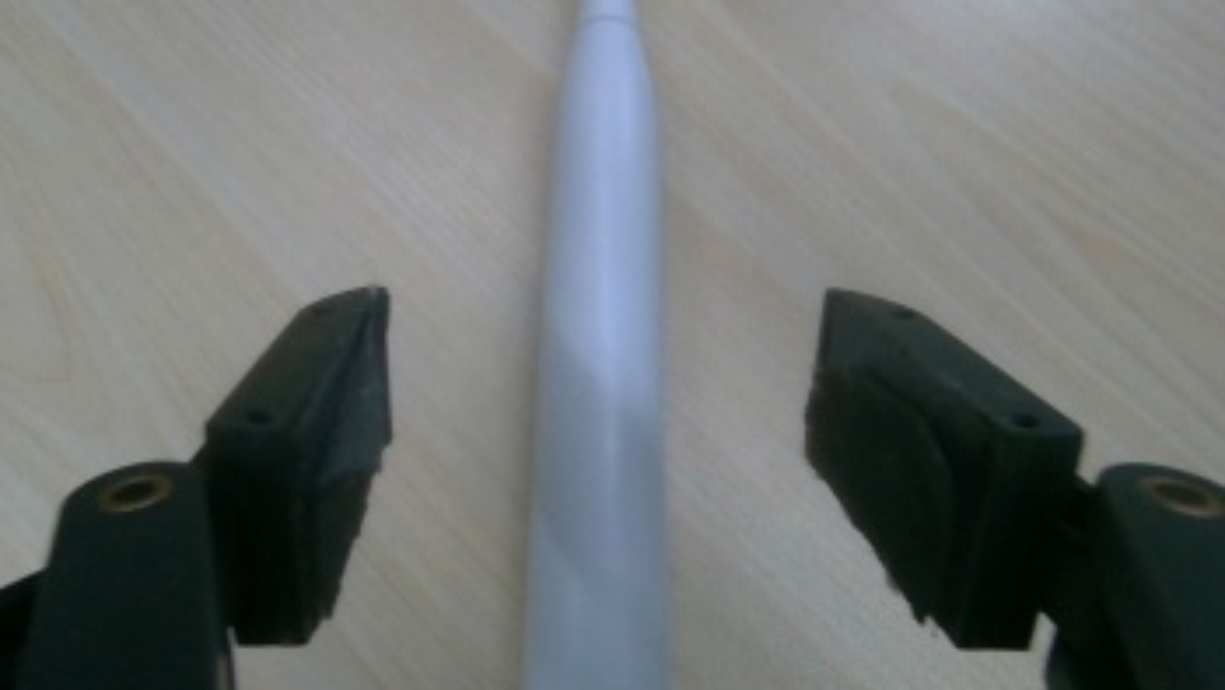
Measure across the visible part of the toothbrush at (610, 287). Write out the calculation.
Physical size ≈ 2.5 cm
Opposite edges: (544, 287), (659, 287)
Apparent size = 659 − 544 = 115 px
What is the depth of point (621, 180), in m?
0.163
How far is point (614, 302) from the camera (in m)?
0.157
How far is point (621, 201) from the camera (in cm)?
16.1
